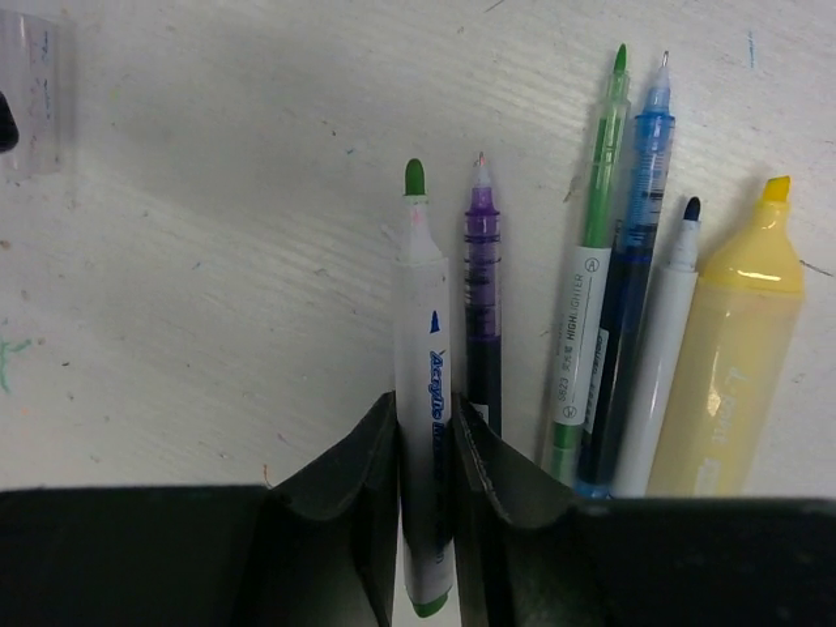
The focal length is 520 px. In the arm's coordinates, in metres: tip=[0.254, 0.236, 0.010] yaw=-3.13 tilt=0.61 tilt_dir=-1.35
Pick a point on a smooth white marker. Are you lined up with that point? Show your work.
Smooth white marker: pixel (421, 314)
Going straight down, the gripper lands at: (424, 381)
Error right in the picture ≈ 0.005 m
Error up in the picture ≈ 0.029 m
Picture right, in the arm's axes = (cos(yaw), sin(yaw)) = (cos(-3.13), sin(-3.13)) = (-1.000, -0.012)
Picture up, in the arm's axes = (-sin(yaw), cos(yaw)) = (0.012, -1.000)
Move = error right × picture right + error up × picture up = 0.005 × (-1.000, -0.012) + 0.029 × (0.012, -1.000) = (-0.005, -0.029) m
Goal = tip + move = (0.254, 0.236) + (-0.005, -0.029) = (0.249, 0.207) m
Length of the move = √((-0.005)² + (-0.029)²) = 0.029 m
Lined up (within 0.02 m)? 0.029 ≥ 0.02, so no
